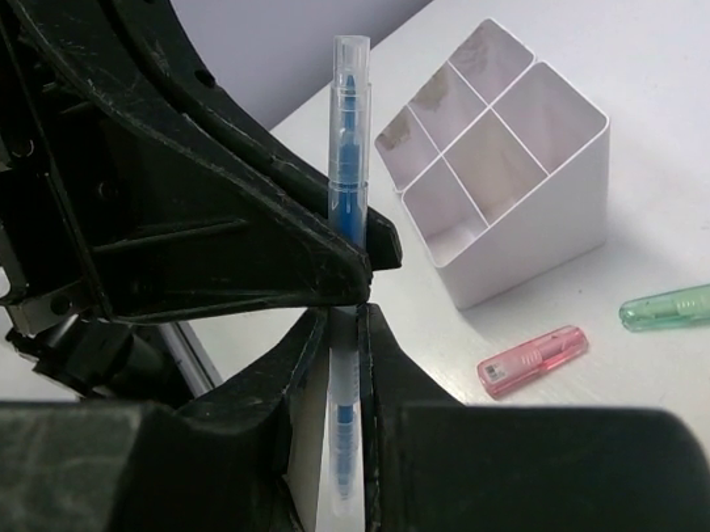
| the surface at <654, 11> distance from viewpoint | 0.57m |
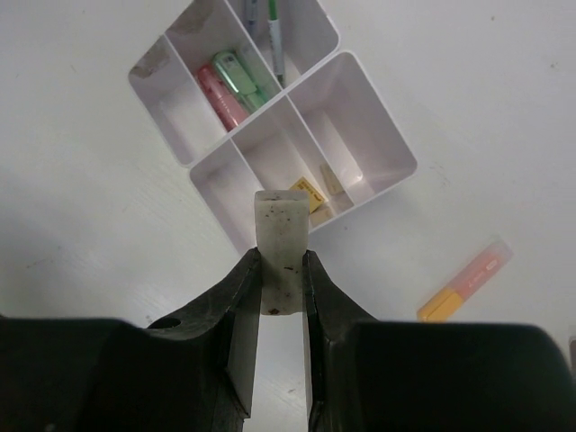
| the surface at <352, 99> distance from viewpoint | 0.27m |
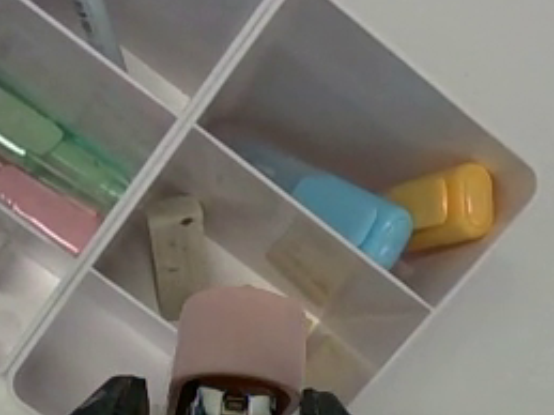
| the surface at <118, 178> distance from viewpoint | 0.34m |
